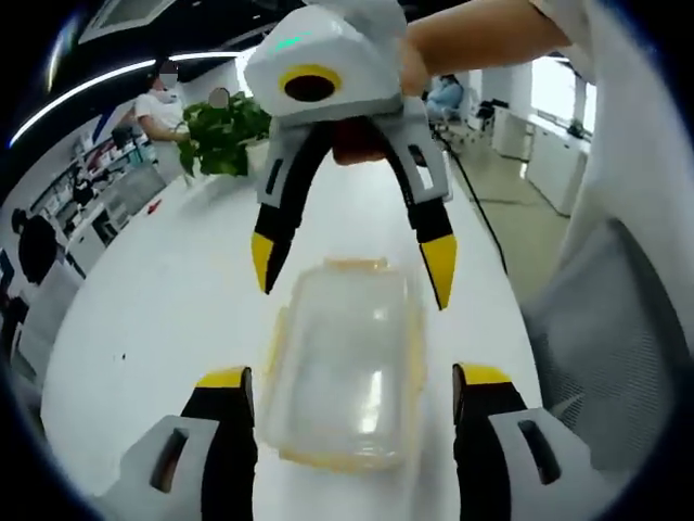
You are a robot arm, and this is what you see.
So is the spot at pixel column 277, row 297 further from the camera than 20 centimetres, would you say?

yes

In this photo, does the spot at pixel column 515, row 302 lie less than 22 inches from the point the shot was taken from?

yes

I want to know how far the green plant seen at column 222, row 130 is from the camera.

approx. 42.2 centimetres

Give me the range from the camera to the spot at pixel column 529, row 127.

approx. 218.8 centimetres

